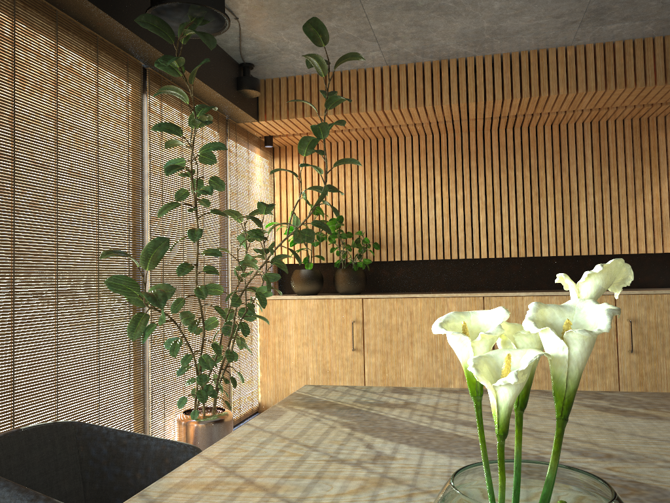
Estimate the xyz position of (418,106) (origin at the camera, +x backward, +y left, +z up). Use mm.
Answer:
(-5525, -794, 1380)

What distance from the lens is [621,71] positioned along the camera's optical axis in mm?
5117

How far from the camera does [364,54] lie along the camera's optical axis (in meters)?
5.32

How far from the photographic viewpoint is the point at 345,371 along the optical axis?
6.13 m

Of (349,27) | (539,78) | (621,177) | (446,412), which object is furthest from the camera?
(621,177)

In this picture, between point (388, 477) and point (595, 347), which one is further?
point (595, 347)

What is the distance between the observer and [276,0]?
4257mm

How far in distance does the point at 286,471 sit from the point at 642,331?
4.93 metres

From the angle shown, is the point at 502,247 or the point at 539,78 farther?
the point at 502,247

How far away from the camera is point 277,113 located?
586 centimetres

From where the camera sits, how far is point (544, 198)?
20.7ft

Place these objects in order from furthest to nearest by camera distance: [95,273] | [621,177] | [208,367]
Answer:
[621,177] → [208,367] → [95,273]

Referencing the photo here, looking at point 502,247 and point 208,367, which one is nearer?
point 208,367

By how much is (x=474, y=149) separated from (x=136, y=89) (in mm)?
3777

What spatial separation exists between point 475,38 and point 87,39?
313 centimetres

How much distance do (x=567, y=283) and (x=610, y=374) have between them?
5.24 meters

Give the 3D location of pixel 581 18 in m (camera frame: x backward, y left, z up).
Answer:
(-4.67, -1.98, 1.87)

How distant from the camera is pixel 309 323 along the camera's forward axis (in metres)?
6.24

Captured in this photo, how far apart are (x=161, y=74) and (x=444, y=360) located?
376 centimetres

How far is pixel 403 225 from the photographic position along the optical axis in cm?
665

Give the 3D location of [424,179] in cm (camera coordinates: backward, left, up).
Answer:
(-662, -102, 82)

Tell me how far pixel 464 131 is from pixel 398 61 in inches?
53.7

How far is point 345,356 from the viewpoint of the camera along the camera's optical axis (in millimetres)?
6137
